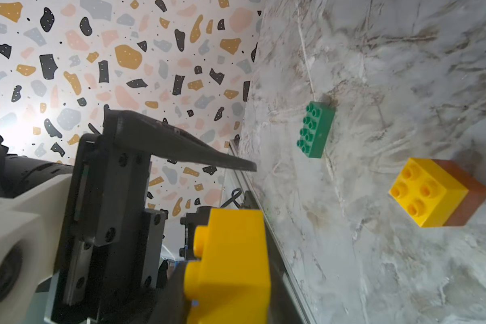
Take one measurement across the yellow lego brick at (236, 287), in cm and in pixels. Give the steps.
Actual span ≈ 2.3 cm
Opposite edges: (183, 287), (271, 287)
Span in pixels = 271 − 183 = 88 px
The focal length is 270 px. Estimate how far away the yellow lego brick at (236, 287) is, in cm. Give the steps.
Depth = focal length × actual span ÷ span in pixels = 270 × 2.3 ÷ 88 = 7.1 cm
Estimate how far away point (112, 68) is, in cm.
67.2
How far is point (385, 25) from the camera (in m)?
0.272
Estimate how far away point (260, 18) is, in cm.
69.3
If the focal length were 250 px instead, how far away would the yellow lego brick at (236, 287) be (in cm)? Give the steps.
Depth = focal length × actual span ÷ span in pixels = 250 × 2.3 ÷ 88 = 6.5 cm
